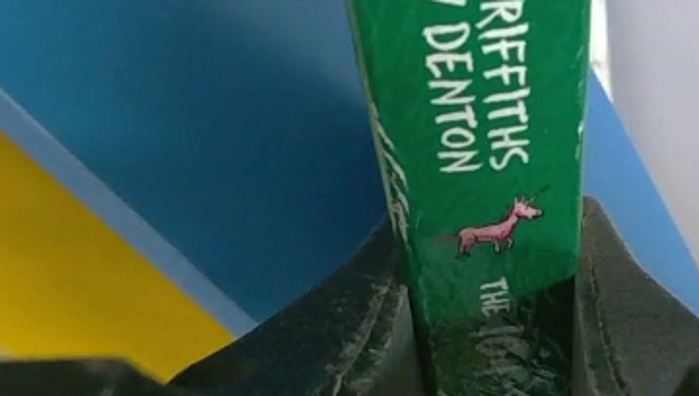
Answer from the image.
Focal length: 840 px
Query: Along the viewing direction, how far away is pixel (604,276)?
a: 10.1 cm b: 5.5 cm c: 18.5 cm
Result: a
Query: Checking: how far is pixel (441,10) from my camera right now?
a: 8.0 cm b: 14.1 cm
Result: a
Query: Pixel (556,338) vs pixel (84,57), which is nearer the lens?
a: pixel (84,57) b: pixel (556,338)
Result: b
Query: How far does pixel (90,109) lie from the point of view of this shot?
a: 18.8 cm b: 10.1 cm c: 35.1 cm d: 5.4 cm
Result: a
